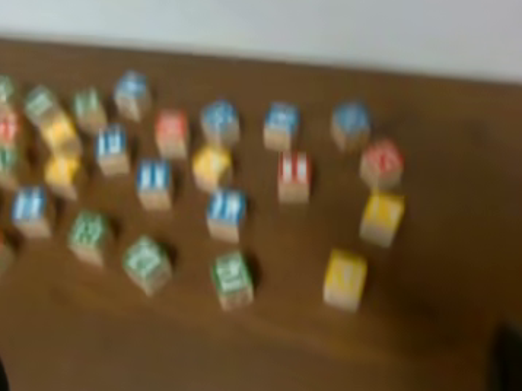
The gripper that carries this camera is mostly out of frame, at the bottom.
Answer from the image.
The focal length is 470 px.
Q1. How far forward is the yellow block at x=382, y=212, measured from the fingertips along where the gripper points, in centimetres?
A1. 31.2cm

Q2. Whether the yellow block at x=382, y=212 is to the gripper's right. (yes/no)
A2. yes

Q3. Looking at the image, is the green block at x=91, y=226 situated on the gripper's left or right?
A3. left

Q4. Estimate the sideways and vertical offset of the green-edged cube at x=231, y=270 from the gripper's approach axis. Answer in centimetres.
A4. left: 0.5cm, down: 15.2cm

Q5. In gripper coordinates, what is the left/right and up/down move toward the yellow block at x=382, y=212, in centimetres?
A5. right: 13.1cm, down: 11.4cm

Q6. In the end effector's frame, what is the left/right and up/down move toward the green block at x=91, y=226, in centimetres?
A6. left: 13.7cm, down: 13.5cm

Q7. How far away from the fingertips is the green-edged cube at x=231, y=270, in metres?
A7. 0.315m

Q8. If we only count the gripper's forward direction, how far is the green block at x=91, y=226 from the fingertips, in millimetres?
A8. 323mm

